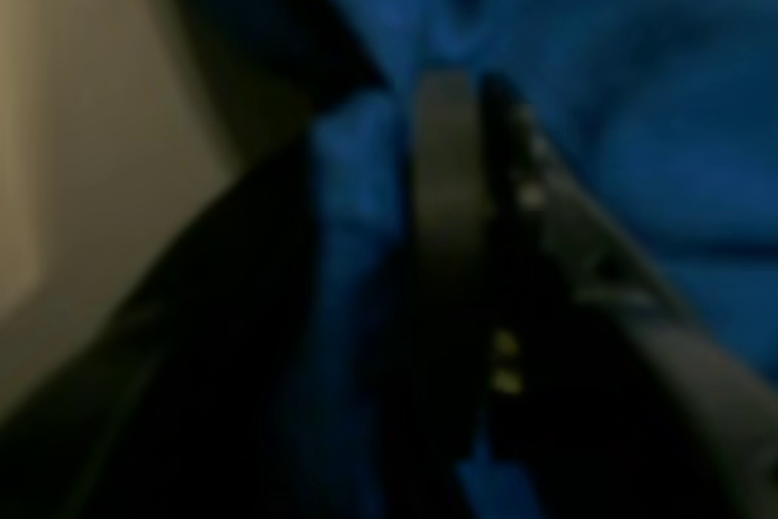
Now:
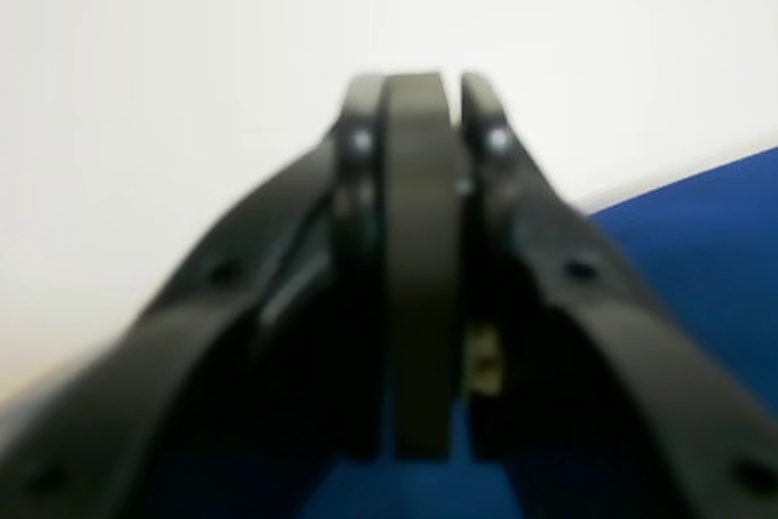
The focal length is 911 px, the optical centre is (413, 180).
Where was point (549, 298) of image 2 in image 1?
on the gripper
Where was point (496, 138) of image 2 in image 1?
on the gripper
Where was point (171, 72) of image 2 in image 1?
out of view
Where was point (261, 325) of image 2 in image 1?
on the gripper
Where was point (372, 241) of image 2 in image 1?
moved
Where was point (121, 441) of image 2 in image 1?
on the gripper
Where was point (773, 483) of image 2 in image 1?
on the gripper
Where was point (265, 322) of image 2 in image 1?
on the gripper
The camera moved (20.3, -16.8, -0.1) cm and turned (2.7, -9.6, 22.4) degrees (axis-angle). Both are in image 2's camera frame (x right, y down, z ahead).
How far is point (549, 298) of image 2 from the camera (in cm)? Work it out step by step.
Match in image 1: it moves with the camera, so can't triangulate
Depth by eye ~ 8.2 cm
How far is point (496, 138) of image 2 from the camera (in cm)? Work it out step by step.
Match in image 1: it moves with the camera, so can't triangulate
Depth by eye ~ 10.4 cm
